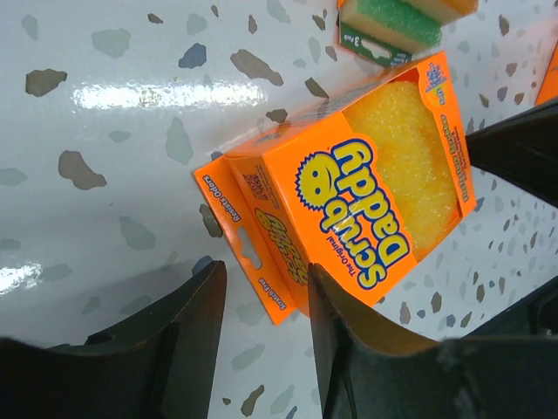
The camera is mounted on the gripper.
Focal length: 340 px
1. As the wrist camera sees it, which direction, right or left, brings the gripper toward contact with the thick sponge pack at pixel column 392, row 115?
right
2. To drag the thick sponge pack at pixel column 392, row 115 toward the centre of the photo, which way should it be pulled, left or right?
left
